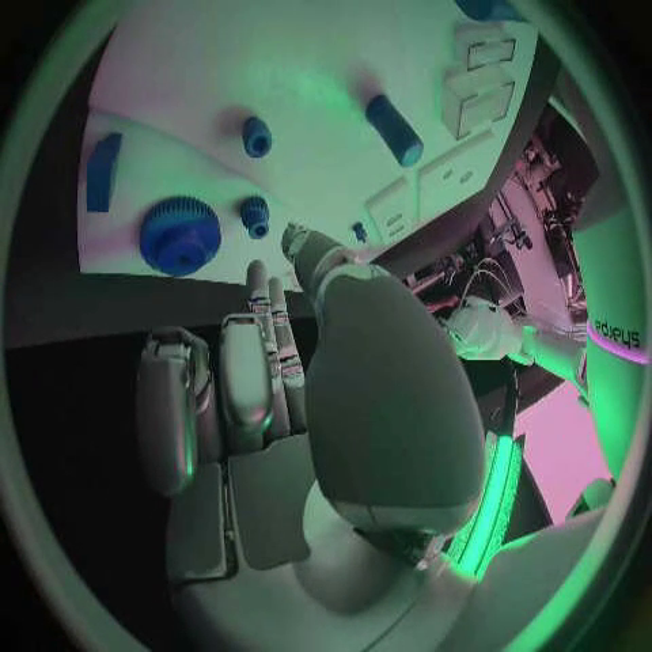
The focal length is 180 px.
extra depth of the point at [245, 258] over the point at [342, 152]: 3.0 in
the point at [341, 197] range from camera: 6.1 in
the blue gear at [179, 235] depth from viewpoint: 3.6 in
